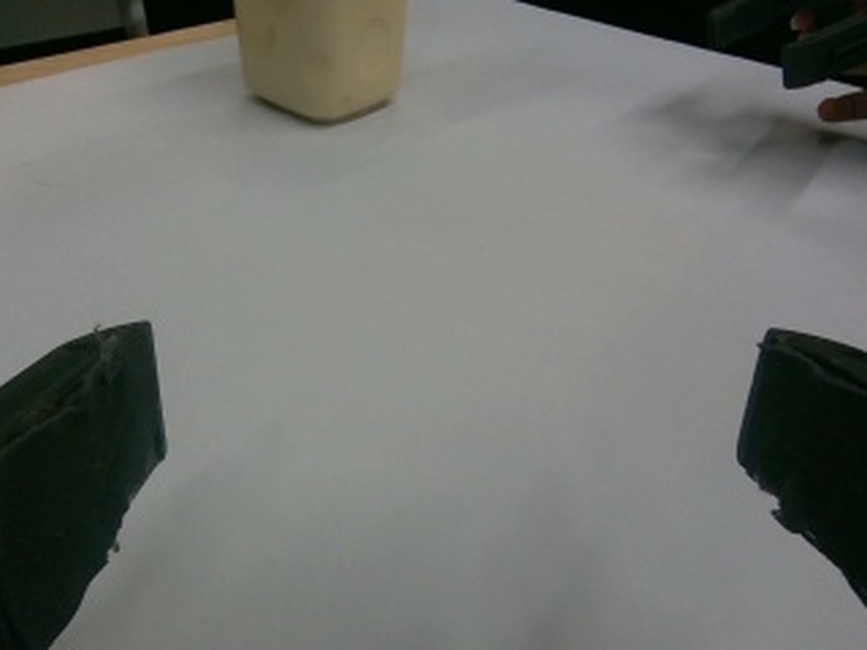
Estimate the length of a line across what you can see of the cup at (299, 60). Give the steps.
Real span ≈ 9.8 cm
Opposite edges: (242, 60), (402, 60)
Apparent span = 402 - 242 = 160 px
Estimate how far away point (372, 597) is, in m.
0.15
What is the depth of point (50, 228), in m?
0.26
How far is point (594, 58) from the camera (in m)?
0.49
